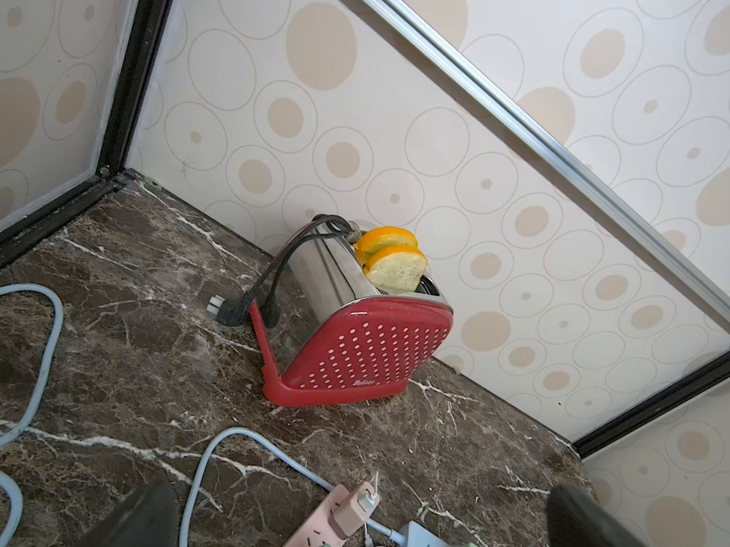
1. From the camera's view, is it false that the pink power strip is to the left of the gripper?
no
2. If someone wants to set a spoon beside the pink power strip on the side opposite the gripper, which side, left or right, in the camera's view should they use?
left
